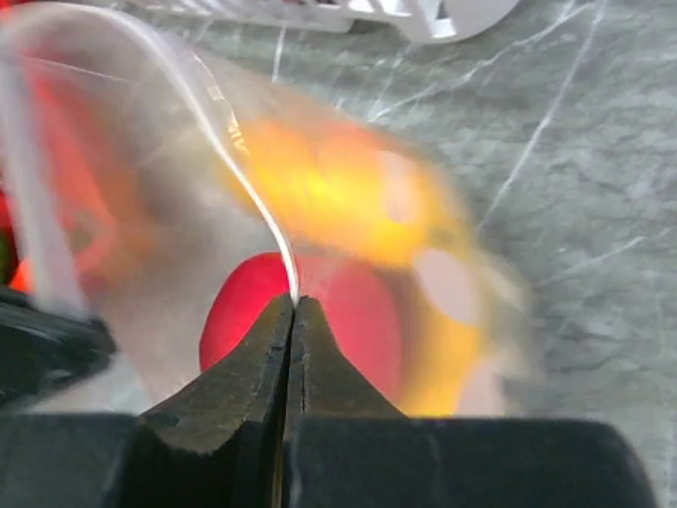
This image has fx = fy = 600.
Q: Can you tell how far point column 654, row 189 is from the camera in centimetres? Digits only.
A: 36.1
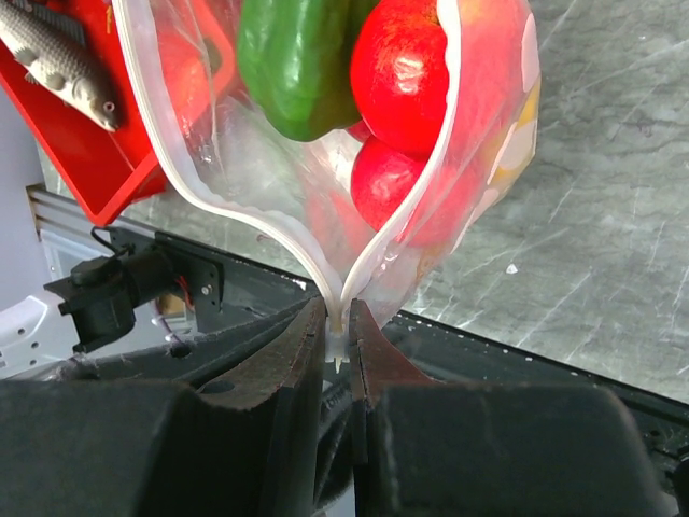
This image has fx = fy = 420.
Q: Can you tell how far point column 660, row 240 is from the camera in centimetres? Digits only.
A: 30.1
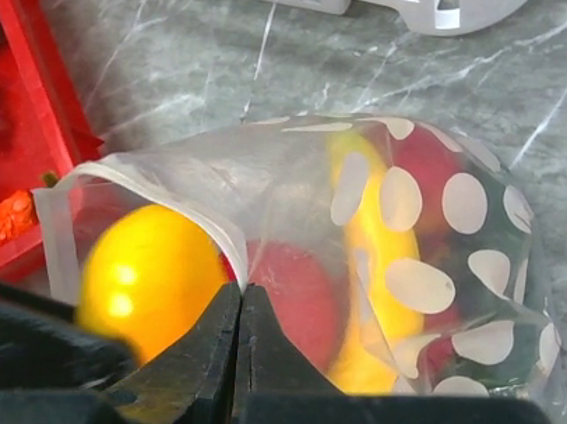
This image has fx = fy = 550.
Q: Can you tell how far point column 391, row 336 is from the camera in centimetres? Digits only.
A: 21.4
